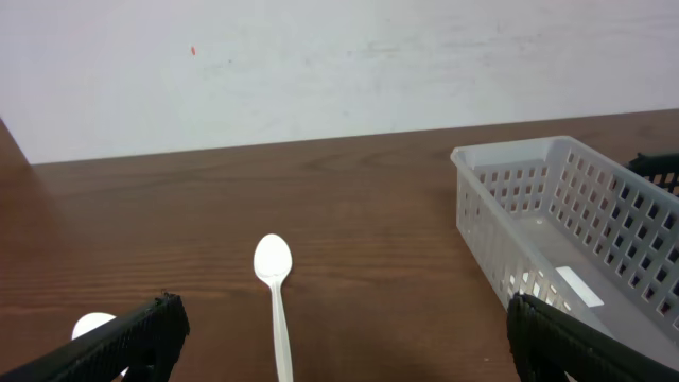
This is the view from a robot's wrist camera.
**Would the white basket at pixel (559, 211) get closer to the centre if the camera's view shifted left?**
no

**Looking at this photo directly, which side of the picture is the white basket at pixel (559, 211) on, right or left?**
right

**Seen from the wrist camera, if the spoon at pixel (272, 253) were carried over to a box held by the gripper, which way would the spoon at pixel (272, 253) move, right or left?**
right

